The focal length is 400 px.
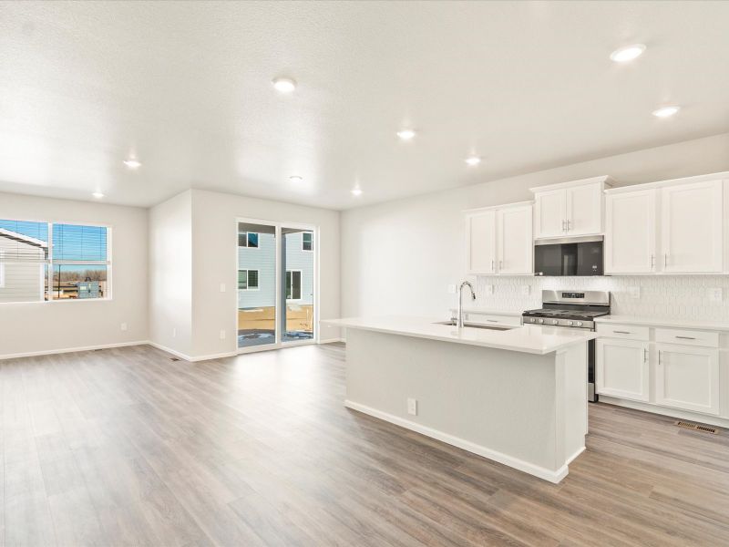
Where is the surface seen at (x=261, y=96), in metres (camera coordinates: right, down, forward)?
(-0.76, -1.31, 2.95)

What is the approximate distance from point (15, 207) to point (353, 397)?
6.38 metres

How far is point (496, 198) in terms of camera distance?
218 inches

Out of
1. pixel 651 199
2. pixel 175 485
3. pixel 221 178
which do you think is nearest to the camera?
pixel 175 485

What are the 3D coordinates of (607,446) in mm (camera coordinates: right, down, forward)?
(1878, 1335, 3076)

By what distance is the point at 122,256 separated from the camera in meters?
7.39

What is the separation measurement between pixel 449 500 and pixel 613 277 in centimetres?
341

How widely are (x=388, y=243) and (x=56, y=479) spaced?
544 centimetres

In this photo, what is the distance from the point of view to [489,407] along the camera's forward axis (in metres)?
2.87

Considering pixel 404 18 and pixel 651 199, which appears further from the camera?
pixel 651 199

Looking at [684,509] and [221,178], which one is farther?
[221,178]

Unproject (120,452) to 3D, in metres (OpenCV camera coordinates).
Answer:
(-1.84, 1.35, 3.00)

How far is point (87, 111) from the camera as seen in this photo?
10.5ft

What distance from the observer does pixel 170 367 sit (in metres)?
5.68

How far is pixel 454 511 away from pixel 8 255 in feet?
25.0

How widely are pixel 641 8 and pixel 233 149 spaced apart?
353 centimetres

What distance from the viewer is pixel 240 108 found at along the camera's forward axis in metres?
3.17

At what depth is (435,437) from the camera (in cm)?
318

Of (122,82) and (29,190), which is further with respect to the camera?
(29,190)

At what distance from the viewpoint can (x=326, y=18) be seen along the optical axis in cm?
206

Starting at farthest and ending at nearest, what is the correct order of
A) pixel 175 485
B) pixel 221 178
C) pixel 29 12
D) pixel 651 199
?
pixel 221 178, pixel 651 199, pixel 175 485, pixel 29 12

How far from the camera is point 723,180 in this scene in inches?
140

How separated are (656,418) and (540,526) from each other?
241 cm
